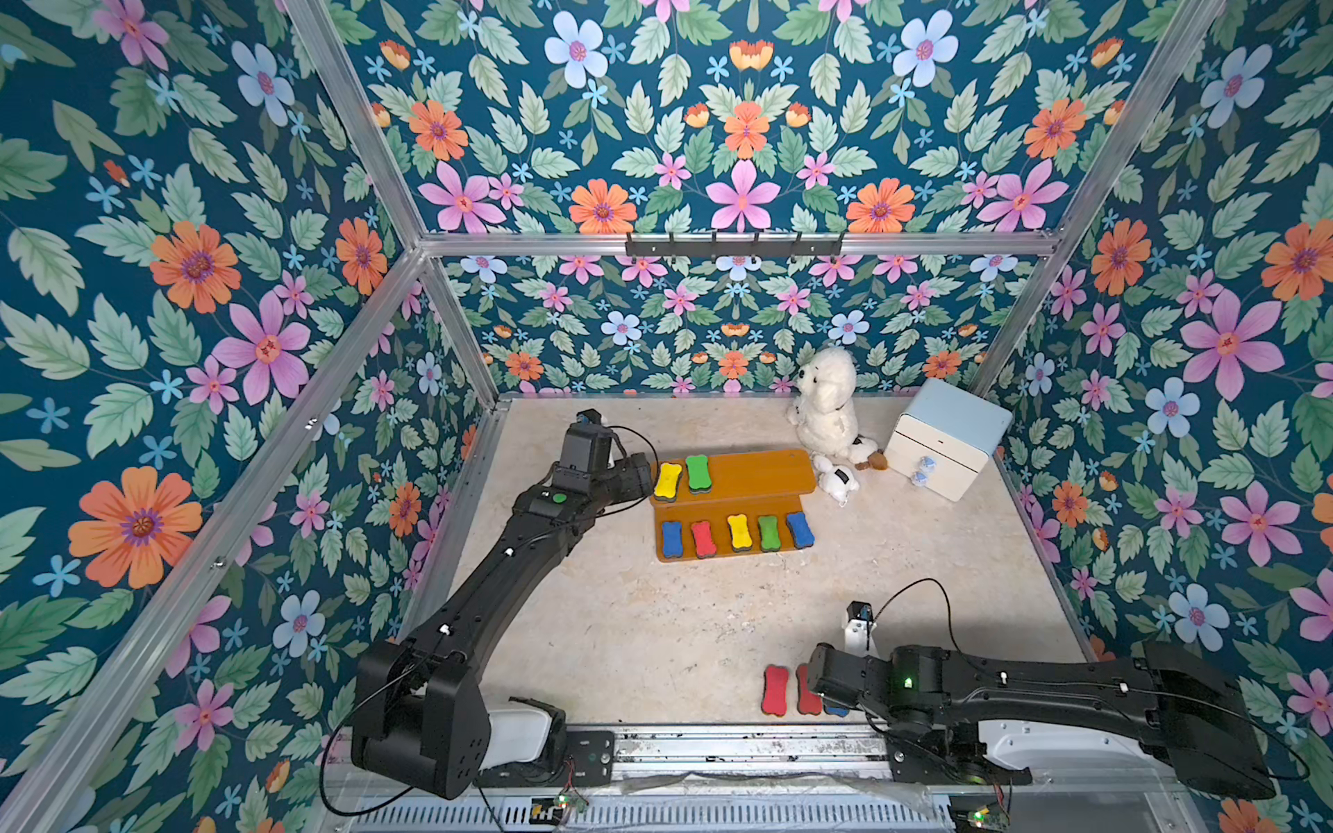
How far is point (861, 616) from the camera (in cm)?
75.2
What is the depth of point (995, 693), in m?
0.518
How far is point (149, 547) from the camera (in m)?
0.523
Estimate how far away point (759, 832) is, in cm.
69.8
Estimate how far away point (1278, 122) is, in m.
0.608
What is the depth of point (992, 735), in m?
0.622
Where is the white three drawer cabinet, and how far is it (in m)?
(960, 431), 0.967 m
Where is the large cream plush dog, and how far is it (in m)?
(825, 409), 0.990 m
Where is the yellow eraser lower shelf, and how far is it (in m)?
(741, 537), 0.958 m
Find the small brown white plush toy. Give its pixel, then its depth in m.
(864, 453), 1.091 m
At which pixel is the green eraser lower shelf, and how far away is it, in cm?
(770, 541), 94.7 cm
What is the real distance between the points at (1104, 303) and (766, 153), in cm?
63.6
